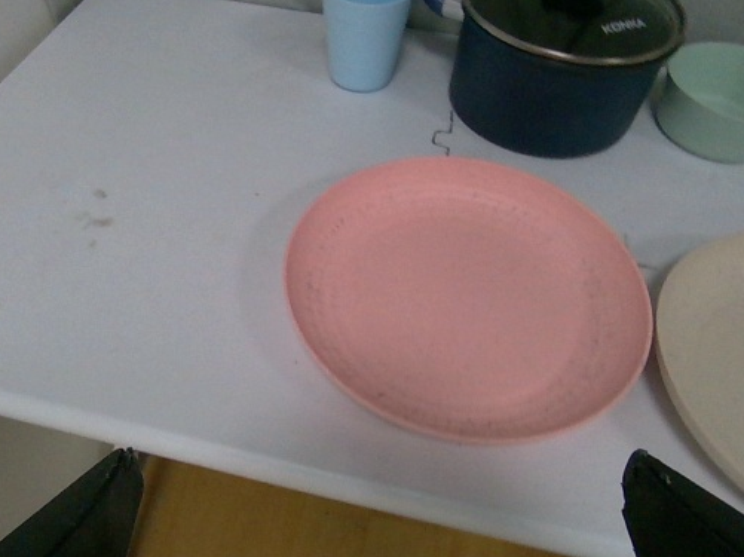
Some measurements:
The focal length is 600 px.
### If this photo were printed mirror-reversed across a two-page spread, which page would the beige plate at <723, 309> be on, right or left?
left

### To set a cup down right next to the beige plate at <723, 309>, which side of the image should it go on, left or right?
right

